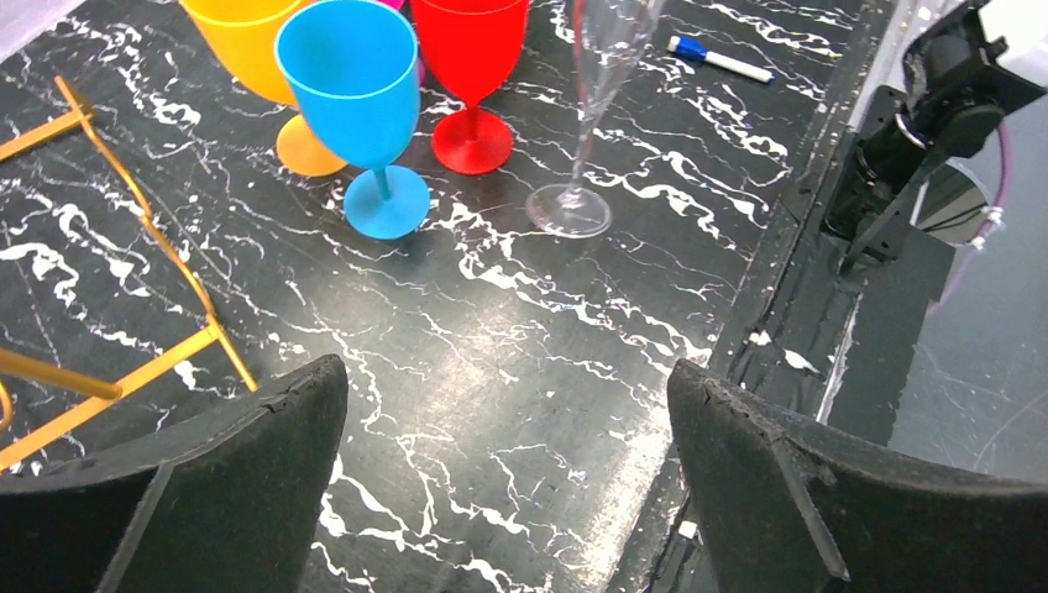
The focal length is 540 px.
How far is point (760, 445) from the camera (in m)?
0.09
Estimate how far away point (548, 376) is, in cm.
41.5
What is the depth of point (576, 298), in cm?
44.1
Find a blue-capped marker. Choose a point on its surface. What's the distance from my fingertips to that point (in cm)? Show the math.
Where the fingertips would meet: at (505, 365), depth ≈ 14.9 cm
Blue-capped marker: at (686, 48), depth ≈ 54.4 cm
Ahead = object depth - fingertip depth = 54.4 - 14.9 = 39.5 cm
Right of the fingertips ≈ 17.9 cm
Down from the fingertips ≈ -27.7 cm
Distance = √(ahead² + right² + down²) = √(39.5² + 17.9² + (-27.7)²) = 51.5 cm
